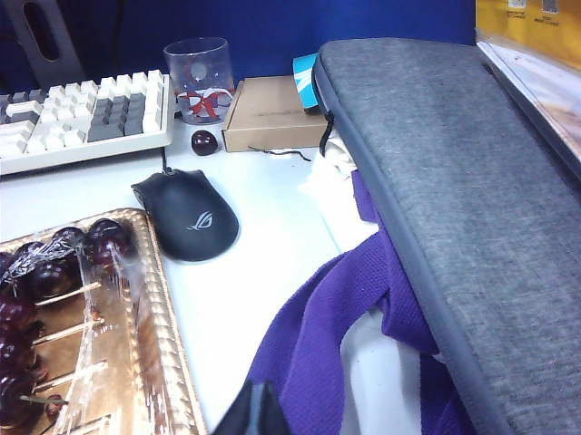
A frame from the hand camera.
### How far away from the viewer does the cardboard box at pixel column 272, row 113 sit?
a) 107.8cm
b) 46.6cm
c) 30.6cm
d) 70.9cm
b

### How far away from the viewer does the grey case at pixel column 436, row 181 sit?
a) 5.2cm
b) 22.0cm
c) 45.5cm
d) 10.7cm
b

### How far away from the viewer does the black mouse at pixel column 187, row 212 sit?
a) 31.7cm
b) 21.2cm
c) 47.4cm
a

